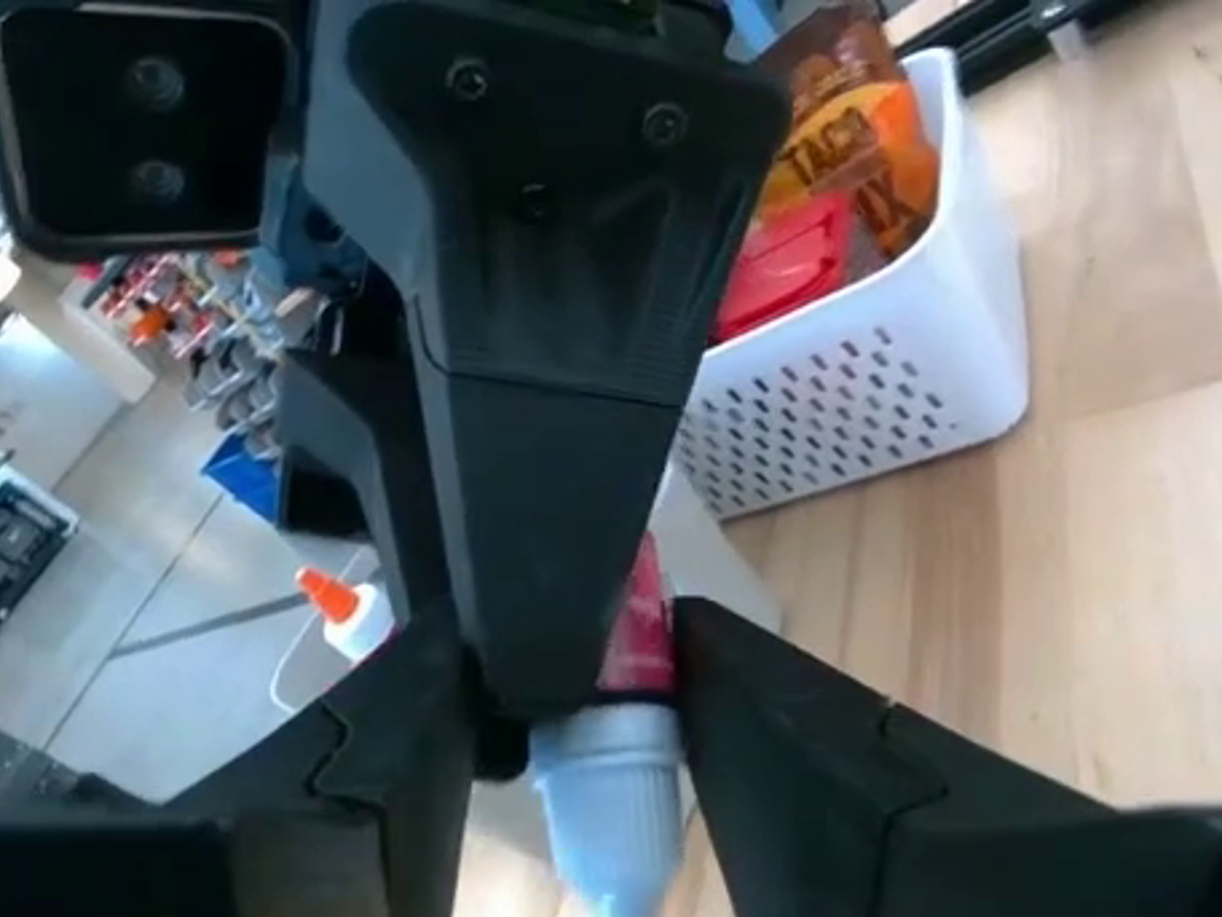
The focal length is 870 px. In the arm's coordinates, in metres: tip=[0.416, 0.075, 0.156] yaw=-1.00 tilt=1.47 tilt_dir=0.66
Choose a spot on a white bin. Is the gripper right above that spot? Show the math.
White bin: at (877, 384)
Where the gripper would land: (580, 641)
Offset right in the picture ≈ 0.065 m
Offset up in the picture ≈ 0.185 m
Picture right, in the arm's axes = (cos(yaw), sin(yaw)) = (cos(-1.00), sin(-1.00)) = (0.540, -0.841)
Picture up, in the arm's axes = (-sin(yaw), cos(yaw)) = (0.841, 0.540)
Move = offset right · picture right + offset up · picture up = 0.065 · (0.540, -0.841) + 0.185 · (0.841, 0.540) = (0.191, 0.045) m
Goal = tip + move = (0.416, 0.075) + (0.191, 0.045) = (0.607, 0.120) m
Length of the move = √(0.191² + 0.045²) = 0.196 m
Lined up (within 0.02 m)? 0.196 ≥ 0.02, so no
